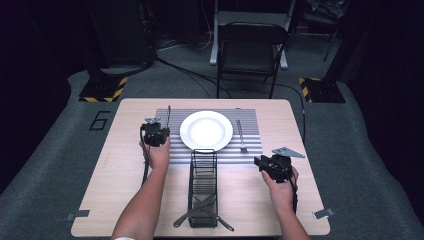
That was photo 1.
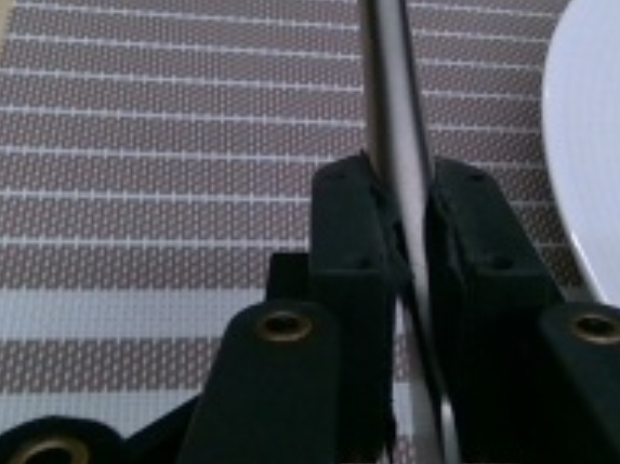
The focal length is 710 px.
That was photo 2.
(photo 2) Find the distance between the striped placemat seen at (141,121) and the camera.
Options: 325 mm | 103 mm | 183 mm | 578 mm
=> 183 mm
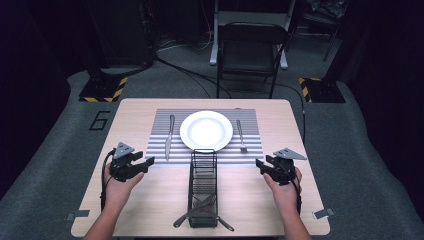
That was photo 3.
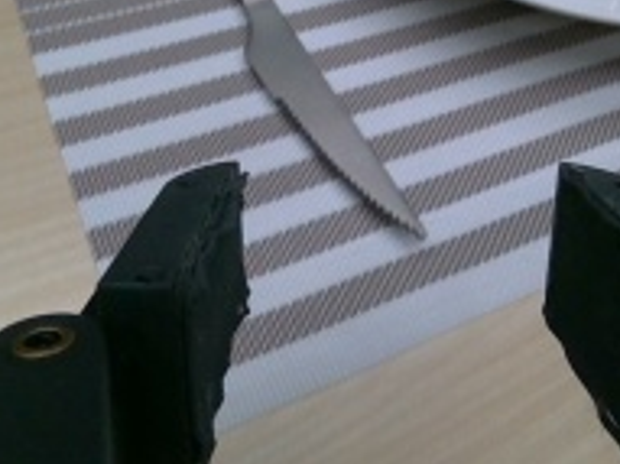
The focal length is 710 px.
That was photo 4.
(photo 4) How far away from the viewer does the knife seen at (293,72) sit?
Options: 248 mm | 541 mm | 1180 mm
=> 248 mm
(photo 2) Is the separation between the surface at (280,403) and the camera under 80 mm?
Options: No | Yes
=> Yes
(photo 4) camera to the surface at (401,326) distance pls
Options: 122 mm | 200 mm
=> 200 mm
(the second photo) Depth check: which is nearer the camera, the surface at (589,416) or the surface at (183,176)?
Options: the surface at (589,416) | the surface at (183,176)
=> the surface at (589,416)
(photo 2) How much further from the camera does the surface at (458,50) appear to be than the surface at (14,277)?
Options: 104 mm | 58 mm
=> 58 mm
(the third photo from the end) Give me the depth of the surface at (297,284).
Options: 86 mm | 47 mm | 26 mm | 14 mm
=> 86 mm
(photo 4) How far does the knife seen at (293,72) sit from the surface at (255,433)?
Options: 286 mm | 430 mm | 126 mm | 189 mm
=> 126 mm
